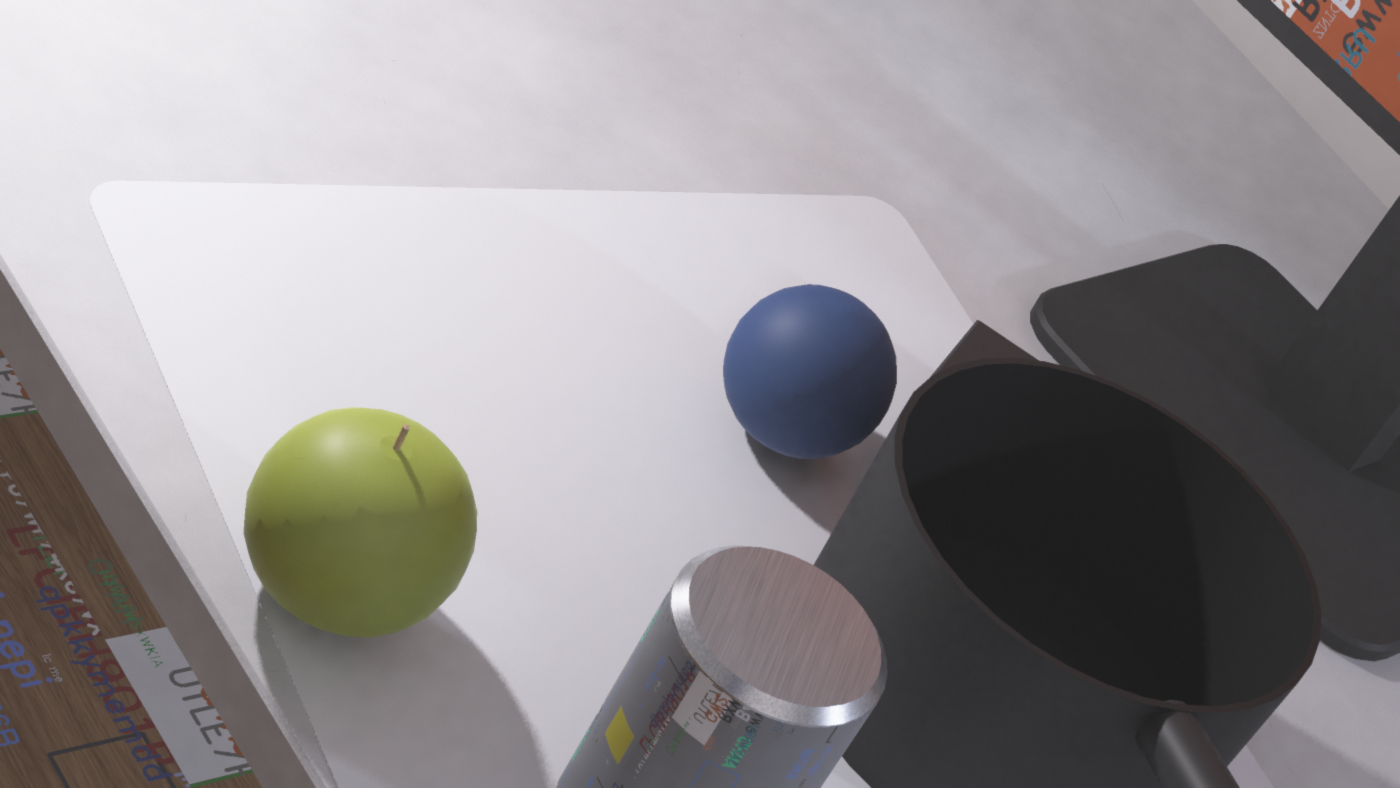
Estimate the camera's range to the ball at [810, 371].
About 45.2 in

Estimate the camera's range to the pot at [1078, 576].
About 47.0 in

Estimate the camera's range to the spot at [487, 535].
About 43.0 in

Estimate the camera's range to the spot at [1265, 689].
About 43.5 in

